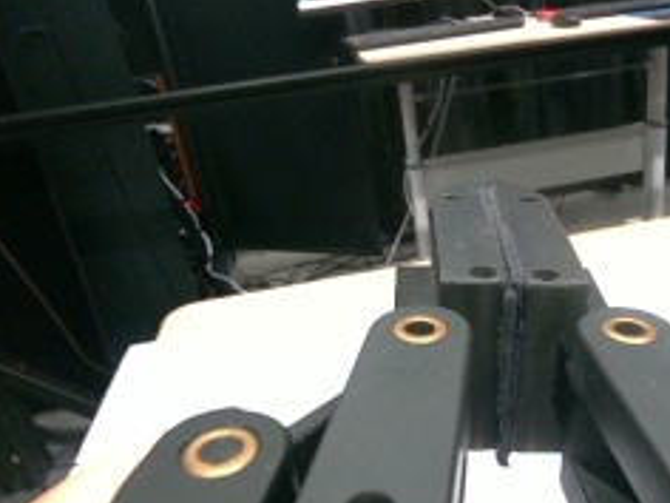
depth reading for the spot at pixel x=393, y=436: 6.0 centimeters
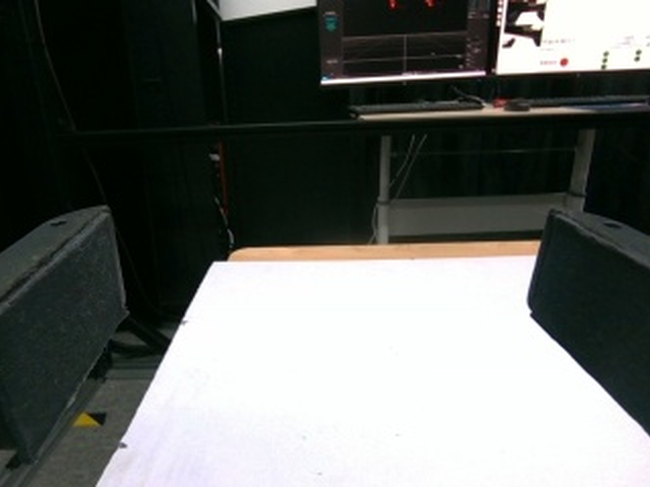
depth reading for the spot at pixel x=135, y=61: 137.5 centimeters
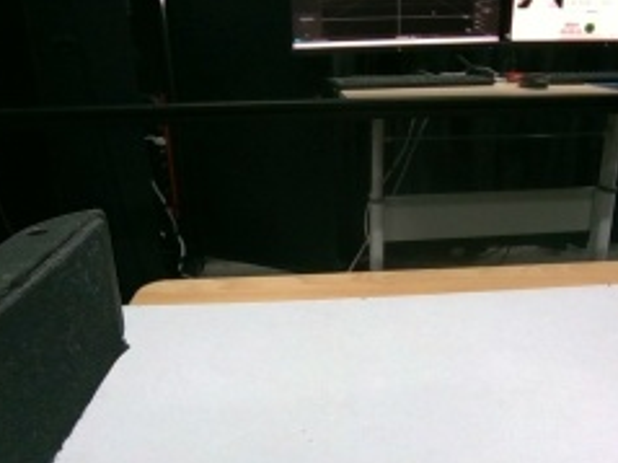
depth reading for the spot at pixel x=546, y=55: 202.3 centimeters
